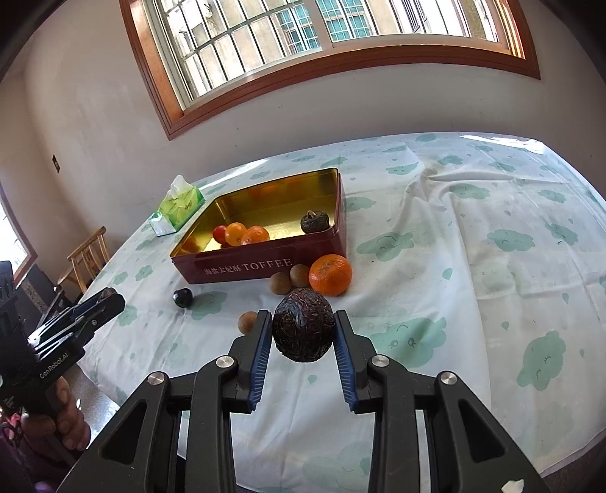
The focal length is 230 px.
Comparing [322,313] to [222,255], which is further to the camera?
[222,255]

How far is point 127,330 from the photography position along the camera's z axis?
27.8 cm

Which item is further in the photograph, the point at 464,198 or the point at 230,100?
the point at 230,100

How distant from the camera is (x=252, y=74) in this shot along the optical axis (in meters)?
0.677

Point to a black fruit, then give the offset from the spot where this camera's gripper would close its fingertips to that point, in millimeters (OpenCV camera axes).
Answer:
(182, 298), offset (-155, 15, 141)

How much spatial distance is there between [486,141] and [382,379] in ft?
2.188

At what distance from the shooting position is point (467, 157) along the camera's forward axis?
36.7 centimetres

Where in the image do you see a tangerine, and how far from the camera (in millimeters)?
[330, 274], 209 millimeters

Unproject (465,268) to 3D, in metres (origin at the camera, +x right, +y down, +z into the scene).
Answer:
(0.148, 0.010, 0.173)

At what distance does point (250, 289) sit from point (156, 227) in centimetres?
39.8

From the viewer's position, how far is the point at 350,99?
0.603 meters

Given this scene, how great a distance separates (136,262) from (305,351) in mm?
532

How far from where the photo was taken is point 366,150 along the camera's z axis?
0.518 metres

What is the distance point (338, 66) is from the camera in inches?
20.83

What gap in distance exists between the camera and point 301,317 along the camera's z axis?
10.2 centimetres

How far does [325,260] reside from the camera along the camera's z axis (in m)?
0.221

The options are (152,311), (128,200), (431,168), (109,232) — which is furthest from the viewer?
(109,232)

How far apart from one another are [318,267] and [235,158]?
81.2cm

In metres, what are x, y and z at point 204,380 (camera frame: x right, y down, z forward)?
(-0.031, 0.040, 0.063)
